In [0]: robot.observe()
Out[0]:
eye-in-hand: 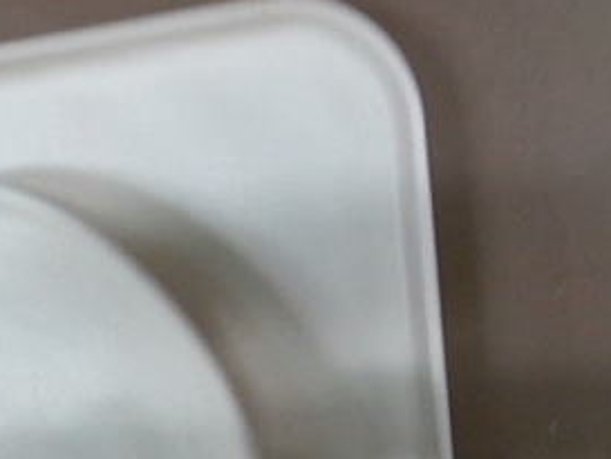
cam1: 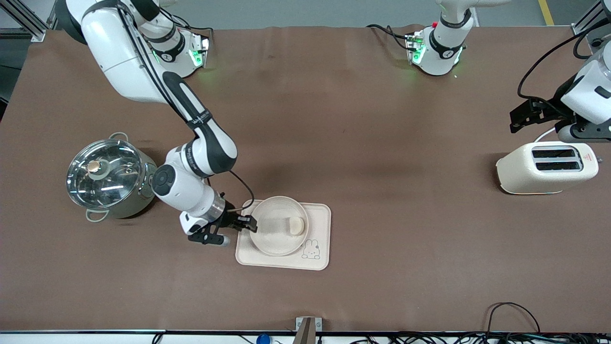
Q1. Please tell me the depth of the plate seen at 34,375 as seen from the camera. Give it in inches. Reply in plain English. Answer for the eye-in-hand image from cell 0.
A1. It's 9.7in away.

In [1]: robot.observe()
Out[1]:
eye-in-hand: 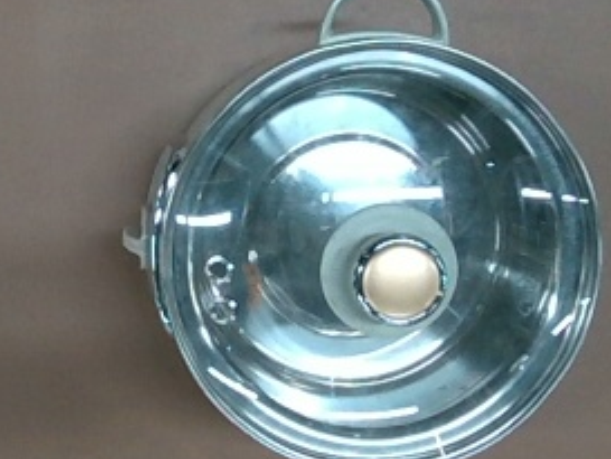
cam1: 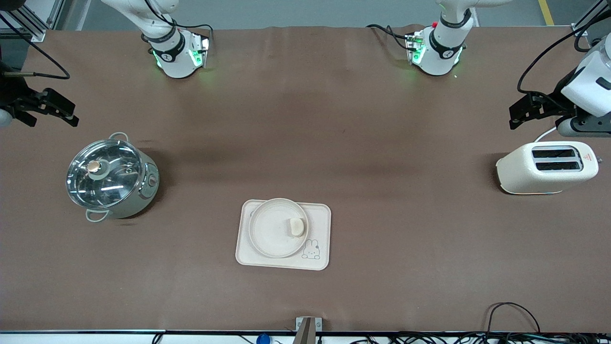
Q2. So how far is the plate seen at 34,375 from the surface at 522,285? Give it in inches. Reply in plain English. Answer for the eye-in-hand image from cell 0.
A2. They're about 5.4in apart.

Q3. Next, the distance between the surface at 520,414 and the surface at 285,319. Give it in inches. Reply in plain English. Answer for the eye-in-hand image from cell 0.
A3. Close to 2.4in.

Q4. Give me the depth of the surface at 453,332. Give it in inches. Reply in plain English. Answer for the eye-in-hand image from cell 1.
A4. 22.4in.

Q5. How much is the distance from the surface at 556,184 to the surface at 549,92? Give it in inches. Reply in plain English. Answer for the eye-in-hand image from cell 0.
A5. I get 0.9in.

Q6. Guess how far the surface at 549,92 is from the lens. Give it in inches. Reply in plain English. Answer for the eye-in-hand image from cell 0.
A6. It's about 8.4in away.

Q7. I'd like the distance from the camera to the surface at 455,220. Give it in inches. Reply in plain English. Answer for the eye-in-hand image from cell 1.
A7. About 22.3in.

